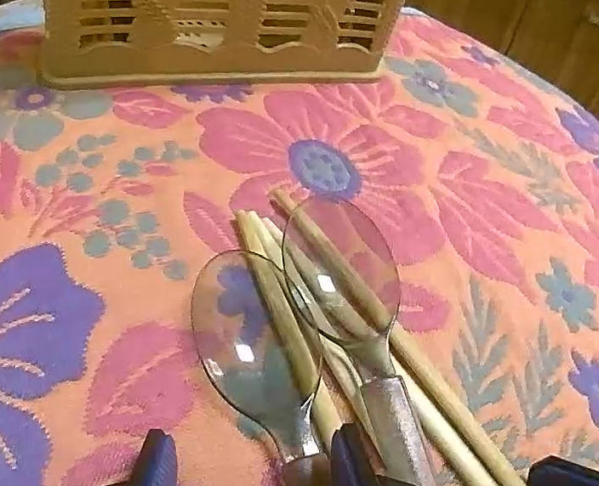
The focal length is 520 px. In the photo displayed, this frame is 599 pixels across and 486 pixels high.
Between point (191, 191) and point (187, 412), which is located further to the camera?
point (191, 191)

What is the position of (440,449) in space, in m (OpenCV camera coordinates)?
(0.042, 0.059, 0.140)

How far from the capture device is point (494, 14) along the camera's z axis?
593 millimetres

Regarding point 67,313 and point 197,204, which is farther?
point 197,204

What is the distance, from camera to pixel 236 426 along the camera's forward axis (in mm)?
131

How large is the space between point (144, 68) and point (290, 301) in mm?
143

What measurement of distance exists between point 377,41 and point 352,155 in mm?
88

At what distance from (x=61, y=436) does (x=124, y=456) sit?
0.018 m

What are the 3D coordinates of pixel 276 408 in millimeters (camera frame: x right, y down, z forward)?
(-6, 45, 137)

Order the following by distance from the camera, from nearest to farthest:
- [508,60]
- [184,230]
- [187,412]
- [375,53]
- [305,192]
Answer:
[187,412] → [184,230] → [305,192] → [375,53] → [508,60]

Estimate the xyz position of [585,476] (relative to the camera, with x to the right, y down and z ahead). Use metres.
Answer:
(0.082, 0.062, 0.120)

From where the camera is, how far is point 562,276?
212mm

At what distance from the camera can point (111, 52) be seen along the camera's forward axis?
0.723 feet

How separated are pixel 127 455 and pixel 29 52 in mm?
225

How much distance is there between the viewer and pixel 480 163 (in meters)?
0.255

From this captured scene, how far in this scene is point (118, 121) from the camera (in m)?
0.211

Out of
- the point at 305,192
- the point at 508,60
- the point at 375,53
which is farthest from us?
the point at 508,60

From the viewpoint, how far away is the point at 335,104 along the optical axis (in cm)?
26.0

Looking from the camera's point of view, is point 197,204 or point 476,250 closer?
point 197,204

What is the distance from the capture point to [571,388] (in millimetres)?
169

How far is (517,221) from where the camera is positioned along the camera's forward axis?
0.754 feet

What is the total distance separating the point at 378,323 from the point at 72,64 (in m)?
0.179

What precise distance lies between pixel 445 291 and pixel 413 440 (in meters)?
0.067
